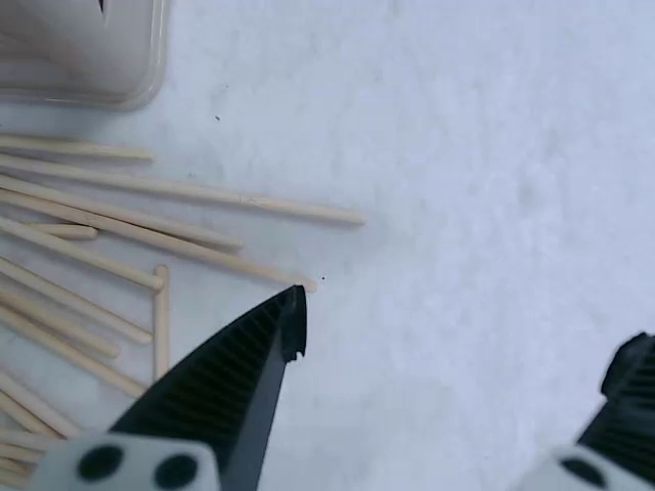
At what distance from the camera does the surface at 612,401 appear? 3 in
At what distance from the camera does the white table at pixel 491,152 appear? 8 in
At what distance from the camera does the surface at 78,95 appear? 7 in
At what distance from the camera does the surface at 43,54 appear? 6 in
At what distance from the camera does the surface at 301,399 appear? 8 in
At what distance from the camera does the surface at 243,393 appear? 4 in
